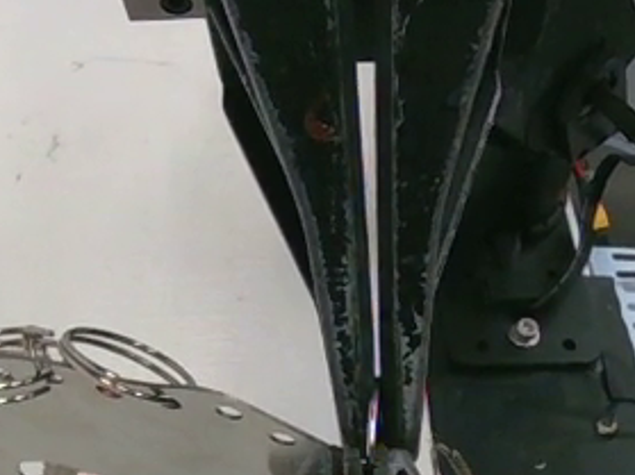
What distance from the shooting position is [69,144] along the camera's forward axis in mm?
492

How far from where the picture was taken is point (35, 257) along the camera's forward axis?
1.468ft

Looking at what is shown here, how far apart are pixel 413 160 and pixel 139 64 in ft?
1.357

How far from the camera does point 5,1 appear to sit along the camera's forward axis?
55.4 centimetres

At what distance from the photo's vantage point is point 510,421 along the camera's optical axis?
41.0 centimetres

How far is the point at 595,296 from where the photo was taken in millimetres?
452

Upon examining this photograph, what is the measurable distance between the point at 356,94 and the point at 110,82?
1.318ft

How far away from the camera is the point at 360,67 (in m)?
0.146

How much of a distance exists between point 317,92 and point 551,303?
327mm

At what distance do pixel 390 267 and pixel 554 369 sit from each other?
0.304 metres

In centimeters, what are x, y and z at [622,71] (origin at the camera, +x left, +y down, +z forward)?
(-11.8, -6.4, 38.4)

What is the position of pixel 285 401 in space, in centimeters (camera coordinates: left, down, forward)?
(1.3, 6.8, 40.8)

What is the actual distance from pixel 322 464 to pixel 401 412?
2.2 centimetres

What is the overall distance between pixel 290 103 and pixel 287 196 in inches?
0.59

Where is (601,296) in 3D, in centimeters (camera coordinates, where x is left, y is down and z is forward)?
(-13.3, 2.8, 45.3)

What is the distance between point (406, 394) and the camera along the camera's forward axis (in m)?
0.148

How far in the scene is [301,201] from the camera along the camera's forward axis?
0.142 metres

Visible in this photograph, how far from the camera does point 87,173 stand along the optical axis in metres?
0.482
